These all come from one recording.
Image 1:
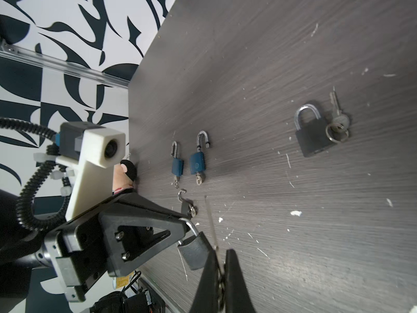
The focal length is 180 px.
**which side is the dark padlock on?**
Right.

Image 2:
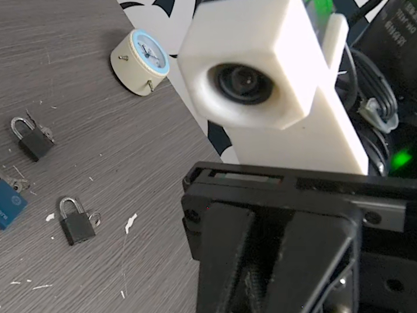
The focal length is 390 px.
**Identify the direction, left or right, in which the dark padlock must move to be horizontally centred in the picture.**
Right.

